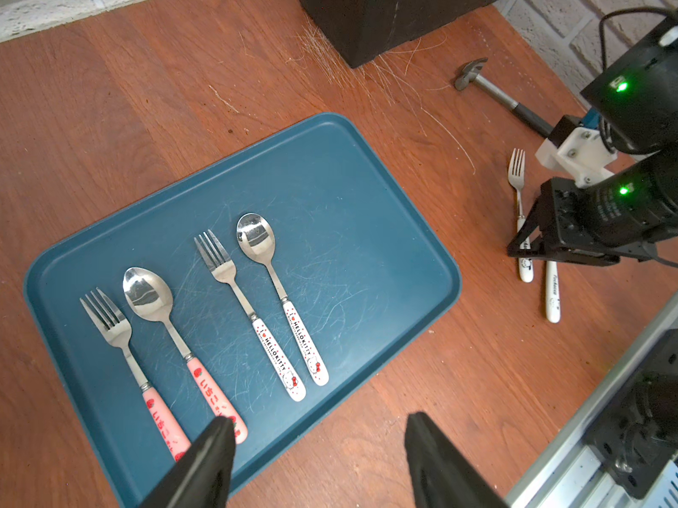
At what distance from the camera does the spot at [60, 294] appear? Answer in cm. Leave out the unit.
=> 25.4
Range to the spot at [65, 437]? Answer in cm. Leave out the unit.
=> 22.8
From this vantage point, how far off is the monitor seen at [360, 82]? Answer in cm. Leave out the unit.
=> Not in view.
